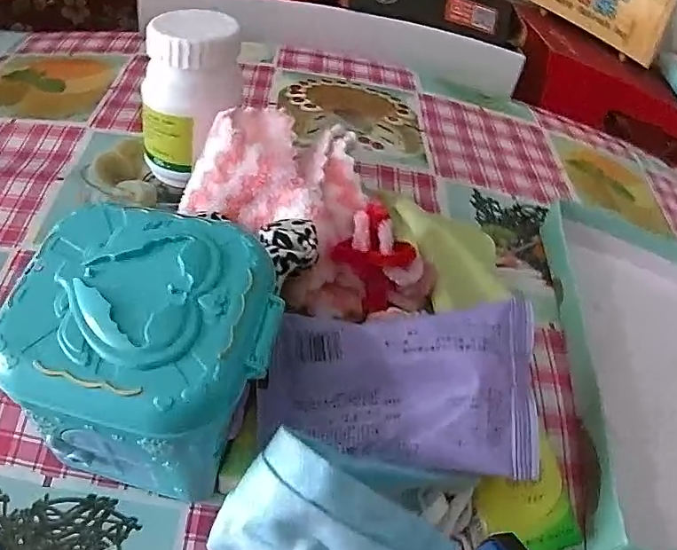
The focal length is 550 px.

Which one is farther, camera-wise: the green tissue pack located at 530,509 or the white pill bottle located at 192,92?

white pill bottle

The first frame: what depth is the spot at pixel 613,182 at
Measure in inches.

17.9

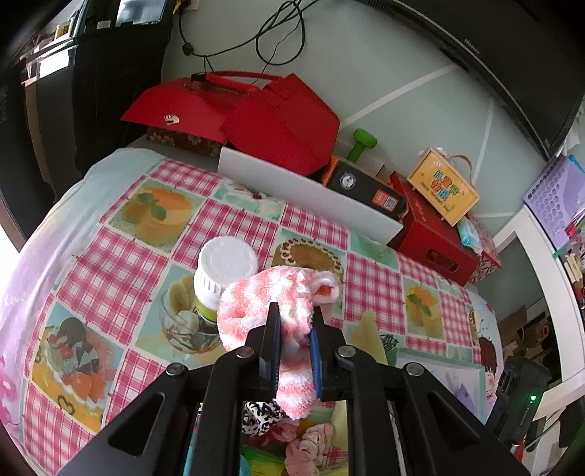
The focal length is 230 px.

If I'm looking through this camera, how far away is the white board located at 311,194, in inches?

16.7

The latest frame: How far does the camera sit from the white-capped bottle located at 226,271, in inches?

6.7

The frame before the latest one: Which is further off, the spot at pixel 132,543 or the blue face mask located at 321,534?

spot at pixel 132,543

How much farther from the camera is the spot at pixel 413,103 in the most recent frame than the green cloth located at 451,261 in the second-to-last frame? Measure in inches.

8.3

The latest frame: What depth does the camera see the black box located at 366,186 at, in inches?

16.1

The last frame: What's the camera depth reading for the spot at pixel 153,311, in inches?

8.4

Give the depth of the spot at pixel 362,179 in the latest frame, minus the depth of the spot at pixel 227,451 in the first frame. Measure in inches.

8.2

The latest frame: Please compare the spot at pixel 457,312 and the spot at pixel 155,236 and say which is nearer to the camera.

spot at pixel 155,236

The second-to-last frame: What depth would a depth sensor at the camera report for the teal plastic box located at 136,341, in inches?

5.6

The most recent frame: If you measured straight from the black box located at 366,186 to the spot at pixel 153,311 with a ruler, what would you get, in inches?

16.1

